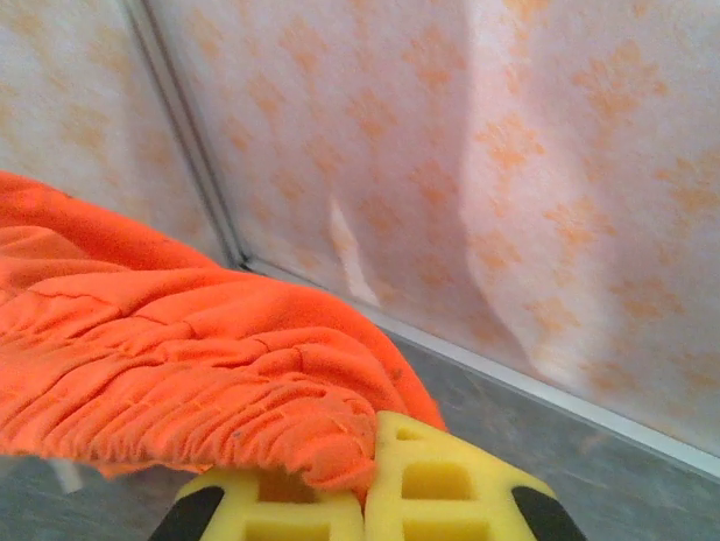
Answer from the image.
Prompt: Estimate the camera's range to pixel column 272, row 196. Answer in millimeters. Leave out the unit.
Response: 637

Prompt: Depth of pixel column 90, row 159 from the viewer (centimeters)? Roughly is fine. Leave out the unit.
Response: 54

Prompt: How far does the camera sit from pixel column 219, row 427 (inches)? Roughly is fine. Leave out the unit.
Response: 3

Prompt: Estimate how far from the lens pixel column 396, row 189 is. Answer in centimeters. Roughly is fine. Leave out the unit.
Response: 49

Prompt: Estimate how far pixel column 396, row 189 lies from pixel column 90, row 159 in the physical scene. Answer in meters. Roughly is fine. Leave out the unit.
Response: 0.36

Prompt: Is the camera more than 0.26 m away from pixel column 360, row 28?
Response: yes

